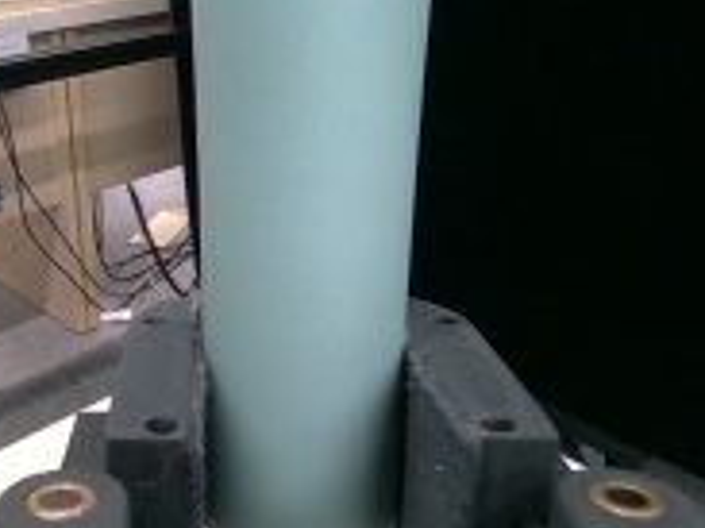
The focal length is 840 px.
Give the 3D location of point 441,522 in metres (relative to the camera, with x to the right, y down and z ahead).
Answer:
(0.009, 0.026, 0.085)

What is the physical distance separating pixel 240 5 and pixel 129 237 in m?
2.038

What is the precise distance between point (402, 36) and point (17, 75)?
119.5cm

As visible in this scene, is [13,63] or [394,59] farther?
[13,63]

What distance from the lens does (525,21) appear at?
98.0cm

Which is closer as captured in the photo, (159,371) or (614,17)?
(159,371)

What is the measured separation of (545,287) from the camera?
107.2 cm

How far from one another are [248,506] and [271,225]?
32 millimetres

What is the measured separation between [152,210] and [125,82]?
23.38 inches

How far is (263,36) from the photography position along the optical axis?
8.0cm

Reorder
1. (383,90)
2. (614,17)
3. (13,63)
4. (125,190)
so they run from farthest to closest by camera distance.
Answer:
(125,190), (13,63), (614,17), (383,90)

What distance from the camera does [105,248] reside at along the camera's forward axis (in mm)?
1964

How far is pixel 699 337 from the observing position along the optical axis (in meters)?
0.960

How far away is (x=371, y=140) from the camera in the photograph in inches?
3.31

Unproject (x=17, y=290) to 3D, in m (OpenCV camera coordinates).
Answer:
(-0.807, 0.062, 1.919)

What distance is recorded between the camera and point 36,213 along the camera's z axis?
162.4 centimetres

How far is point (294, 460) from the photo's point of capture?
0.090 meters

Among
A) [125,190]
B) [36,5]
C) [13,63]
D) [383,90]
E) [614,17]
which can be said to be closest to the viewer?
[383,90]

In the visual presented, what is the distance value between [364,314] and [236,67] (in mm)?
28

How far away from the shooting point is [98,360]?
5.700 ft

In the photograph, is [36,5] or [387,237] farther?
[36,5]

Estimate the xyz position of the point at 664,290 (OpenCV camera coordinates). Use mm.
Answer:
(328, 31, 969)
